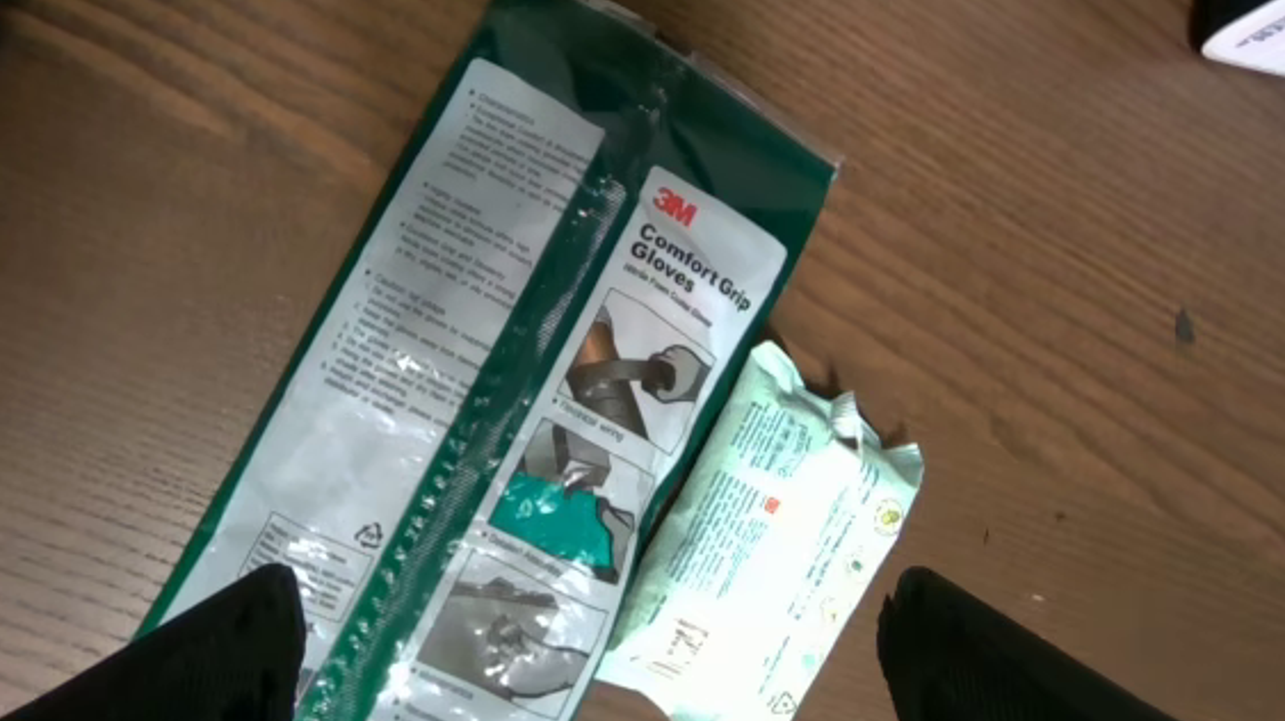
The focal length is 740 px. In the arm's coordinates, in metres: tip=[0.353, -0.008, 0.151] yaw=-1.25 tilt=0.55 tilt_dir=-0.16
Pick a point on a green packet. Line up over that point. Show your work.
Green packet: pixel (498, 398)
Spot straight below the gripper: (458, 460)
Offset right in the picture ~ 0.012 m
Offset up in the picture ~ 0.020 m
Picture right, in the arm's axes = (cos(yaw), sin(yaw)) = (cos(-1.25), sin(-1.25)) = (0.315, -0.949)
Picture up, in the arm's axes = (-sin(yaw), cos(yaw)) = (0.949, 0.315)
Move = offset right * picture right + offset up * picture up = 0.012 * (0.315, -0.949) + 0.020 * (0.949, 0.315) = (0.023, -0.005) m
New position = tip + move = (0.353, -0.008) + (0.023, -0.005) = (0.376, -0.013) m
Length of the move = sqrt(0.023**2 + (-0.005)**2) = 0.024 m
Lined up to begin with (within 0.02 m)? 0.024 >= 0.02, so no
